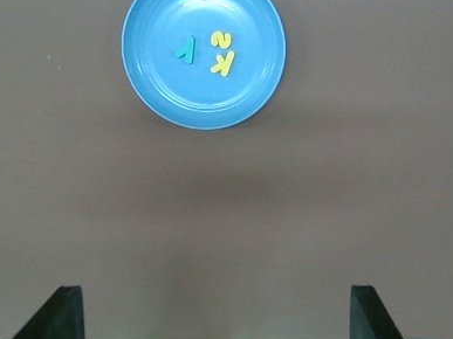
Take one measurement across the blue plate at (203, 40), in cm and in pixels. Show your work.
Actual size ≈ 19.6 cm
Edges: (122, 47), (285, 47)
Size in the image = 285 - 122 = 163 px
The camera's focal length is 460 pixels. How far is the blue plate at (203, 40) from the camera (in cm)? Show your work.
Distance = focal length × actual size / size in the image = 460 × 19.6 / 163 = 55.3 cm
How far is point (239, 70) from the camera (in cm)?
56.8
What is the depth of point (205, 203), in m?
0.62
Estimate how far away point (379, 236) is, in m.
0.63
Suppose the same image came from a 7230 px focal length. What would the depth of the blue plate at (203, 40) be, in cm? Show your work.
Distance = focal length × actual size / size in the image = 7230 × 19.6 / 163 = 869.4 cm
